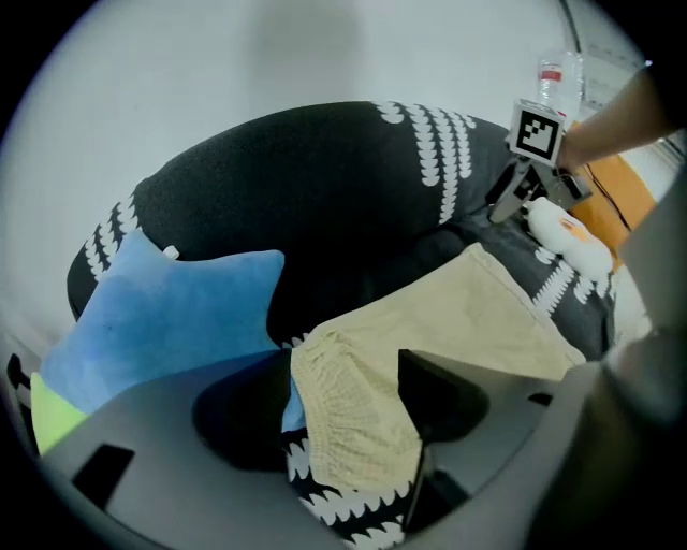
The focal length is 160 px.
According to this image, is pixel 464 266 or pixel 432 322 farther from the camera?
pixel 464 266

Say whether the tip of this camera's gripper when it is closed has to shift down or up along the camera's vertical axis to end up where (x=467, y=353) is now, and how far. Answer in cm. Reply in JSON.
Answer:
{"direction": "down", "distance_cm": 5.0}

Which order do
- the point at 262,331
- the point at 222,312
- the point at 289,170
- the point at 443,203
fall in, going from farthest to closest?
the point at 443,203 > the point at 289,170 > the point at 262,331 > the point at 222,312

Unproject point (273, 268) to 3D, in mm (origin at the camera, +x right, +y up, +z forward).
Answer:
(-102, 7, 217)

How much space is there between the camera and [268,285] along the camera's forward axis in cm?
20.1

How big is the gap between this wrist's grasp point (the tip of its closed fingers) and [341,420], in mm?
106

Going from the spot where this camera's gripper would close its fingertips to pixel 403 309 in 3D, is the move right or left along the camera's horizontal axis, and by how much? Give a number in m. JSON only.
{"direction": "right", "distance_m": 0.073}

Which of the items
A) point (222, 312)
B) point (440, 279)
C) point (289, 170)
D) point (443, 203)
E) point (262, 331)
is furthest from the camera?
point (443, 203)

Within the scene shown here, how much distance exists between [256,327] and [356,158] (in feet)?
0.89

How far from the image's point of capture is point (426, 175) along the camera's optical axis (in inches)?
10.85

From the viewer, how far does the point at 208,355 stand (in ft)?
0.32

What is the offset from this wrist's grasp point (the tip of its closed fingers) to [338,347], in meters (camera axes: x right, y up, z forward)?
(-0.016, -0.039, 0.081)

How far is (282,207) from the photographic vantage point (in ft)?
0.71

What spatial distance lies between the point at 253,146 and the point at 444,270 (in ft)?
1.17

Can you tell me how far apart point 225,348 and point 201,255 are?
0.549 feet

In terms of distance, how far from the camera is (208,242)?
193 mm

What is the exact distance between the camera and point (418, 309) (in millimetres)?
215

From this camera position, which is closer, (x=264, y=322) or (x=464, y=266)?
(x=264, y=322)

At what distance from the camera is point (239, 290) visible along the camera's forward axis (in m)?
0.15

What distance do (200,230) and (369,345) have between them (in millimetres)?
280

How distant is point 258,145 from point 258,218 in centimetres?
10.3

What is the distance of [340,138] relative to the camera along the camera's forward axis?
20.1 cm

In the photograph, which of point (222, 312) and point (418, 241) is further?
point (418, 241)

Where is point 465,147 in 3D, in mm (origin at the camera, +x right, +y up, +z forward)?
(285, 299, 274)

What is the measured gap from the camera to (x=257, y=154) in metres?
0.17

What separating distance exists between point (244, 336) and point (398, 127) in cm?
37.4

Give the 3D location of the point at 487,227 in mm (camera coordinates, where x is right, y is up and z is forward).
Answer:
(375, 121, 338)
